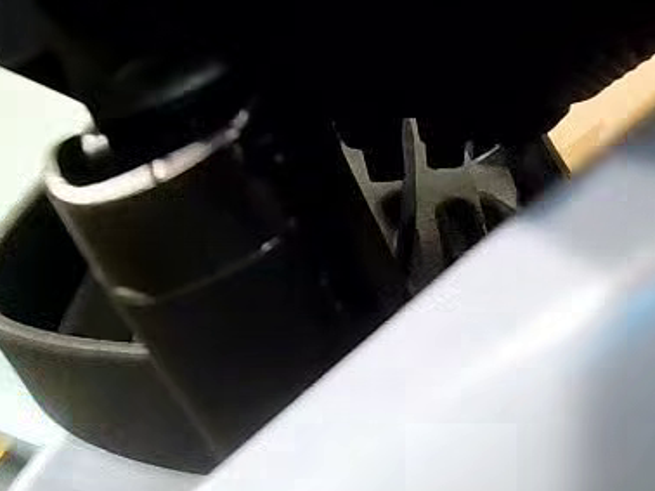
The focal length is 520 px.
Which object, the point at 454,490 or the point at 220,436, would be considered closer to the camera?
the point at 454,490

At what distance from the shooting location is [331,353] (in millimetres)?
66

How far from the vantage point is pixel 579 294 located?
1.85 inches

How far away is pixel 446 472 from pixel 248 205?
0.03 metres

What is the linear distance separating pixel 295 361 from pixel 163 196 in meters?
0.03

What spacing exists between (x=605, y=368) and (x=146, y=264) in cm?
5.0

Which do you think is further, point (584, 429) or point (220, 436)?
point (220, 436)

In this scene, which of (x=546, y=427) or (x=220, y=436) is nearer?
(x=546, y=427)

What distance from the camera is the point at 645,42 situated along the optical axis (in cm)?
5.9

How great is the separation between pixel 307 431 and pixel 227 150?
0.03 metres

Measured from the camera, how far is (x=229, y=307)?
2.44 inches

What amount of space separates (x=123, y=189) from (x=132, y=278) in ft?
0.04

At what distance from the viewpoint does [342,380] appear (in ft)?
0.18

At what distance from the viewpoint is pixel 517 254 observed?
0.06 metres

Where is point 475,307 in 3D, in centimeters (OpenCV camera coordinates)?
(1.7, 0.7, 5.7)

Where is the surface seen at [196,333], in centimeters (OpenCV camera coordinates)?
(-1.5, 1.1, 6.4)

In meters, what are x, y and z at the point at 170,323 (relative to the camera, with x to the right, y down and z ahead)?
(-0.018, 0.009, 0.064)

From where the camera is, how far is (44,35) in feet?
0.19

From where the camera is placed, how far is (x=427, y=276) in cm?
8.4

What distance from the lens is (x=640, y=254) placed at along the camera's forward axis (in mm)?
46

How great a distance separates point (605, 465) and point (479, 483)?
0.01m
